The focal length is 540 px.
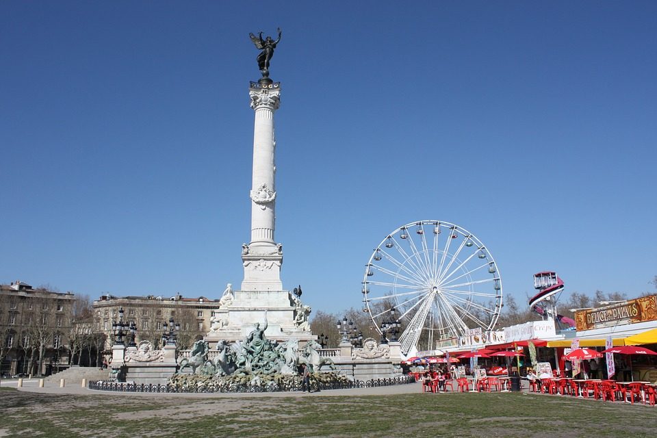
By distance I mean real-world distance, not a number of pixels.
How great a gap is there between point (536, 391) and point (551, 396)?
3.39 metres

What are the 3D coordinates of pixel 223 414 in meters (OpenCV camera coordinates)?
(-3.14, 5.84, 16.12)

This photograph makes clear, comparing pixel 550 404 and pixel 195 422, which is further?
pixel 550 404

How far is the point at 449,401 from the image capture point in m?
19.4

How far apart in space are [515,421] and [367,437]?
14.7 feet

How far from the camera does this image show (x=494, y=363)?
4266 centimetres

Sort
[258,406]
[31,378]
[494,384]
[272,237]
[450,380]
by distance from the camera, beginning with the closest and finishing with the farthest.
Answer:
1. [258,406]
2. [494,384]
3. [450,380]
4. [272,237]
5. [31,378]

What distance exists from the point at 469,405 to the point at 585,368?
38.1 ft

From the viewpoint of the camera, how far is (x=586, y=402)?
19.0m

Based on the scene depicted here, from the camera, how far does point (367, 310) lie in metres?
51.7

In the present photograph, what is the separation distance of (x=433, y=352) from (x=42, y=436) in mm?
40901

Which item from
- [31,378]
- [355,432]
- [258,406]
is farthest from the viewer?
[31,378]

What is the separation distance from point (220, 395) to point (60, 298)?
58.8 m

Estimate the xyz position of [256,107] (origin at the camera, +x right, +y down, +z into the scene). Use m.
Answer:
(-6.08, -9.37, 45.47)

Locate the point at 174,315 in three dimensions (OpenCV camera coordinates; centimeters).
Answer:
(-2173, 1370, 7638)

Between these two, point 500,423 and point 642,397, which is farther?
point 642,397

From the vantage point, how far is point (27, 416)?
16734 millimetres

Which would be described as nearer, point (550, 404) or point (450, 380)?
point (550, 404)

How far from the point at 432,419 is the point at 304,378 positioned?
431 inches

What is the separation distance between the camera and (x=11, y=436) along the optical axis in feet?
42.0

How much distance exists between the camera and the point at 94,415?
16.5 metres

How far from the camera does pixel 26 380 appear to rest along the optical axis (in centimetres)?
4072

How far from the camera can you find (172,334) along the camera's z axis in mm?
34938
